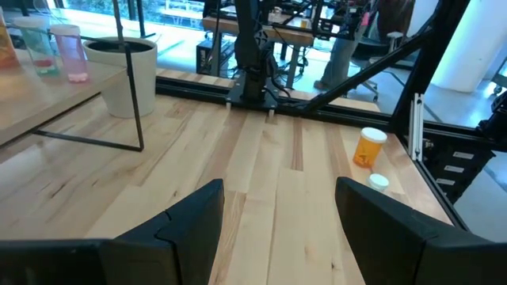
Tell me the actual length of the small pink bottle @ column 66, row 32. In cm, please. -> Approximately 6.3 cm.
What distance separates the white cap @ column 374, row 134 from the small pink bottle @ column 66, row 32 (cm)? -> Approximately 47.7 cm.
